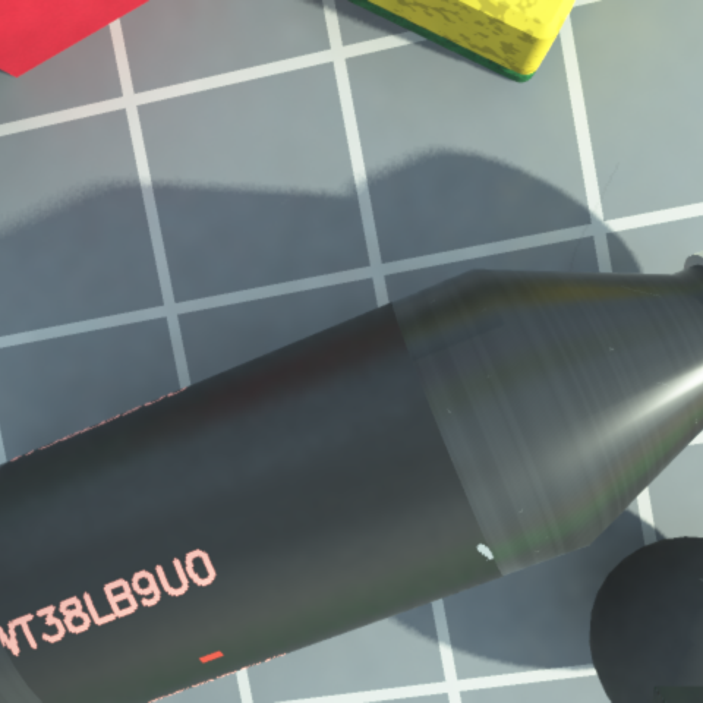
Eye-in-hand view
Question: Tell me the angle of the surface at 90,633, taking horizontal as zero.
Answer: ~9°

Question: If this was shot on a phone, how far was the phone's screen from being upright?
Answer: ~84°

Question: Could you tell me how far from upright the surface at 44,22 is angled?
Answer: ~0°

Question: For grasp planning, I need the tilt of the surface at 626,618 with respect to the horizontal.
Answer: ~64°

